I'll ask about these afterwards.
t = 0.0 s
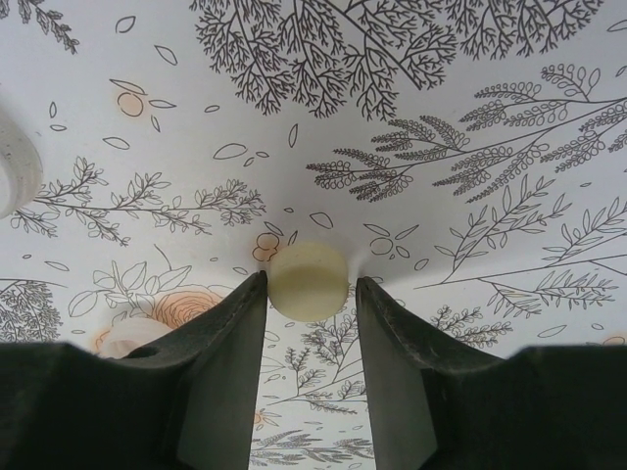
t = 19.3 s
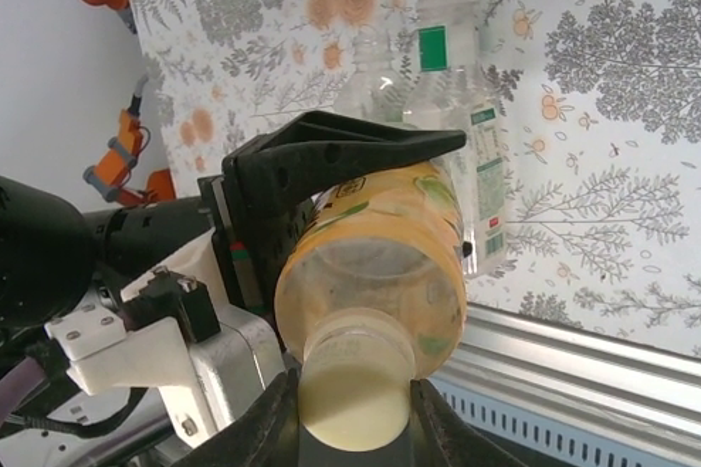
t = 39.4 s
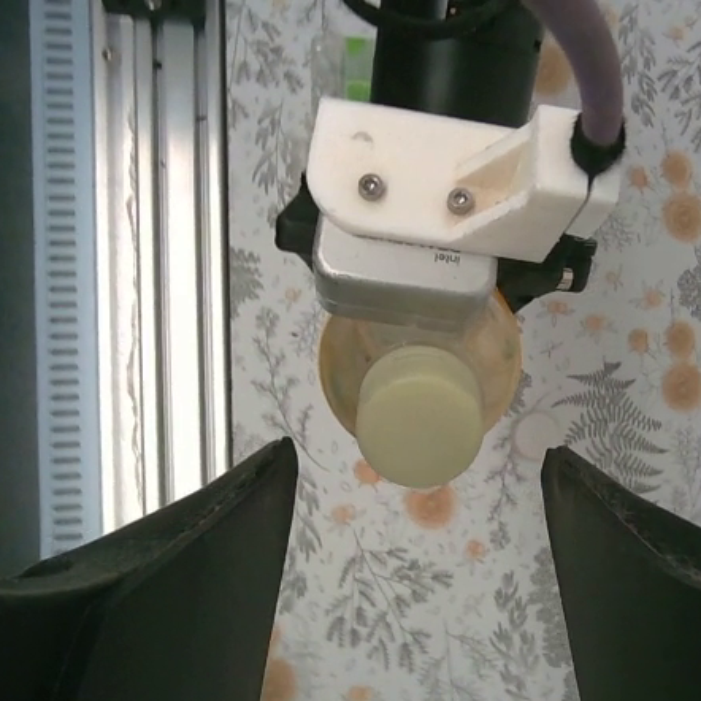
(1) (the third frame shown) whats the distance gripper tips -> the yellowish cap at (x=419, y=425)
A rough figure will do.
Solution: 10 millimetres
